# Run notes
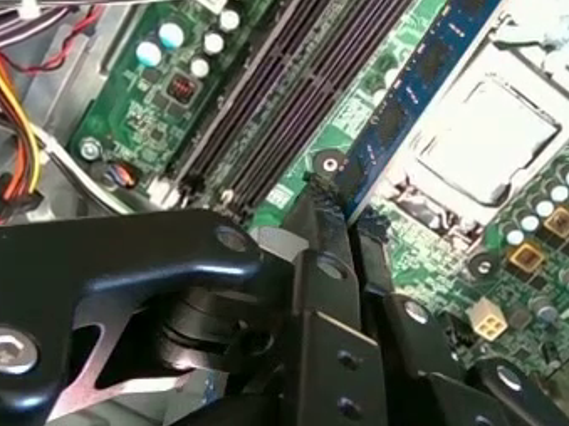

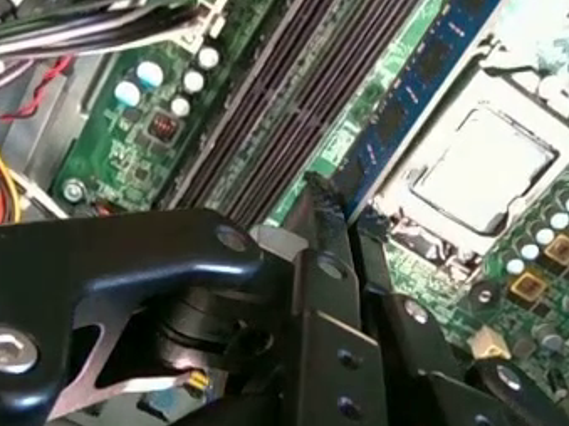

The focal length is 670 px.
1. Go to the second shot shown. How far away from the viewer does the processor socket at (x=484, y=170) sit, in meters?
0.221 m.
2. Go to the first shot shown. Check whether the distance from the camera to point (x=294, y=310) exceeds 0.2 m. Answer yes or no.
No.
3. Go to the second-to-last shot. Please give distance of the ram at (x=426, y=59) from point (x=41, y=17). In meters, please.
0.095 m.
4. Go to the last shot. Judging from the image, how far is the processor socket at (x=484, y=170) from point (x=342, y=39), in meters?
0.063 m.
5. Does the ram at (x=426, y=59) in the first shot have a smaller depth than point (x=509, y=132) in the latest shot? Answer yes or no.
Yes.
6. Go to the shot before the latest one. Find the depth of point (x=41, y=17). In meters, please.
0.164 m.
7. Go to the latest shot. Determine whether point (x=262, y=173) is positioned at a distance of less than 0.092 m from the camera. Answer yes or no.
No.
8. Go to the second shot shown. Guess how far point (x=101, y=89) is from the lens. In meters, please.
0.214 m.
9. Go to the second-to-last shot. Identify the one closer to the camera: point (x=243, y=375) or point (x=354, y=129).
Point (x=243, y=375).
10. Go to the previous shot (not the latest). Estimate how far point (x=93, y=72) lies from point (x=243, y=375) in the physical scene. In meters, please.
0.158 m.
